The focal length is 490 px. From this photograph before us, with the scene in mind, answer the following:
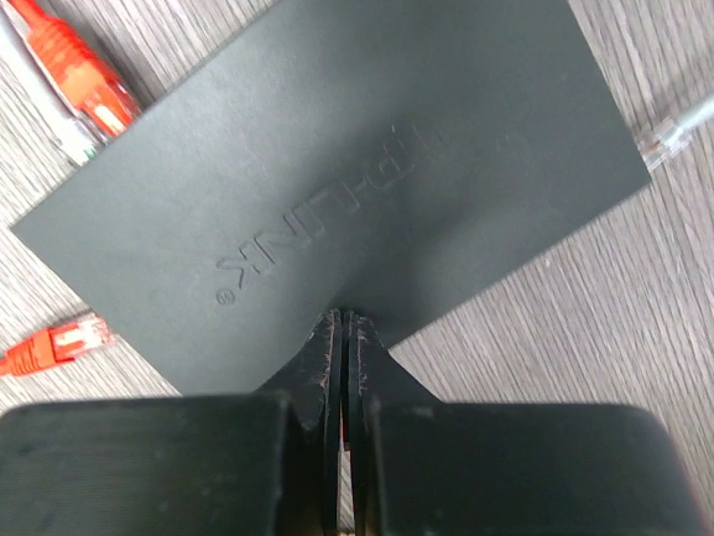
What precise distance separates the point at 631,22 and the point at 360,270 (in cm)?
11.4

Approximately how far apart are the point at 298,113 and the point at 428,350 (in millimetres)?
102

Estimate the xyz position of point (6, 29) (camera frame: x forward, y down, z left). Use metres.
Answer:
(0.146, -0.072, 0.106)

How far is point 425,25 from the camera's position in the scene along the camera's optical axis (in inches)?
4.75

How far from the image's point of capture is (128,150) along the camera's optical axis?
0.134 meters

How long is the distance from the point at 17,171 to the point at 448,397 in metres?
0.176

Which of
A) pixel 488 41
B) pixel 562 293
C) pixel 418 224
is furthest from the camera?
pixel 562 293

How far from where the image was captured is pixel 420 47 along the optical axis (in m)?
0.123

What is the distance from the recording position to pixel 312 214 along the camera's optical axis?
14.1 cm

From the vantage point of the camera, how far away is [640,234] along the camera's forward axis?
0.173m

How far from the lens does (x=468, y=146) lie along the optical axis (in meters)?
0.134

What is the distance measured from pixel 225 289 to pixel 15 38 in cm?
10.0

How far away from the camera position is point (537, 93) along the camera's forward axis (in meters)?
0.127

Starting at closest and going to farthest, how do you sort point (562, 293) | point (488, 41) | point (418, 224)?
point (488, 41) → point (418, 224) → point (562, 293)

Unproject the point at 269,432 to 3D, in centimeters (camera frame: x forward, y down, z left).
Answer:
(3.4, 1.2, 0.6)

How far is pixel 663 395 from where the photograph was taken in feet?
0.643

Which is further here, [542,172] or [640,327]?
[640,327]

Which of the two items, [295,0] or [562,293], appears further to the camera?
[562,293]

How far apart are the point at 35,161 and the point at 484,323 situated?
0.548ft

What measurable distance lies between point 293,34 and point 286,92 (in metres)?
0.014

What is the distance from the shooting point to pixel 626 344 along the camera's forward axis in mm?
188

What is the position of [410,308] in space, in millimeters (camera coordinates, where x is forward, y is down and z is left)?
(151, 13, -17)

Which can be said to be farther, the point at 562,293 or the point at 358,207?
the point at 562,293
